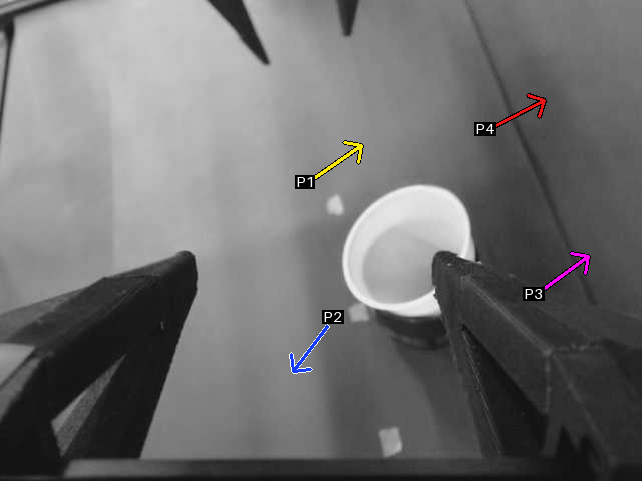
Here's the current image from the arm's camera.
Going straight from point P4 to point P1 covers 150 millimeters.
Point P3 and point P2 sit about 221 millimeters from each other.
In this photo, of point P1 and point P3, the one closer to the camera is point P3.
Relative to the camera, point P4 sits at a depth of 498 millimeters.
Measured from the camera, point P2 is 443 millimeters away.
